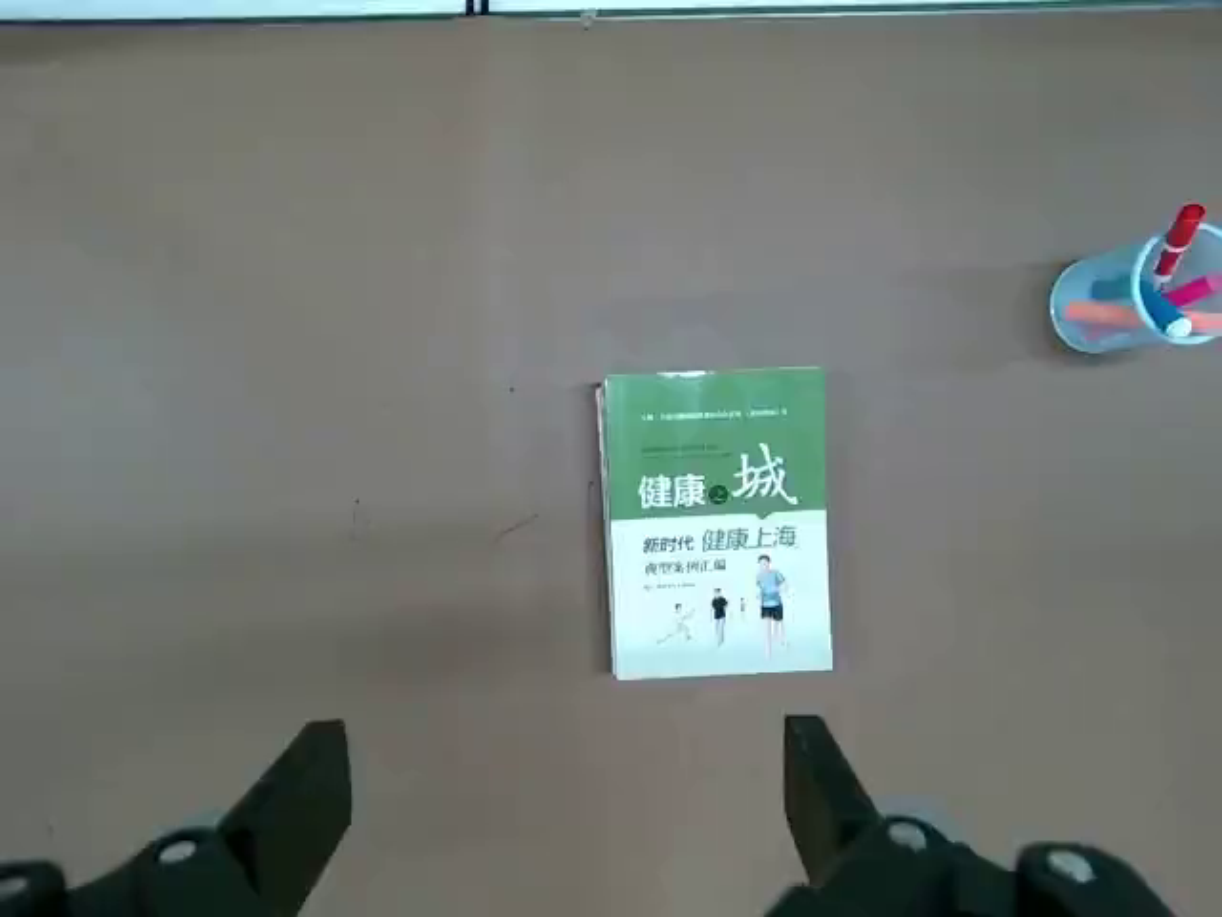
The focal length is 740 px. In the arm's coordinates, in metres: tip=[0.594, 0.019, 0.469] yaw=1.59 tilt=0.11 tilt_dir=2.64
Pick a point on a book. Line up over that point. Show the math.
Book: at (715, 457)
Spot straight below the gripper: (573, 518)
Offset right in the image ≈ 0.110 m
Offset up in the image ≈ 0.050 m
Image right, in the arm's axes = (cos(yaw), sin(yaw)) = (cos(1.59), sin(1.59)) = (-0.019, 1.000)
Image up, in the arm's axes = (-sin(yaw), cos(yaw)) = (-1.000, -0.019)
Move = offset right × image right + offset up × image up = 0.110 × (-0.019, 1.000) + 0.050 × (-1.000, -0.019) = (-0.052, 0.109) m
Target = tip + move = (0.594, 0.019) + (-0.052, 0.109) = (0.542, 0.128) m
Distance to move = √((-0.052)² + 0.109²) = 0.121 m
Lined up already (within 0.02 m)? 0.121 ≥ 0.02, so no
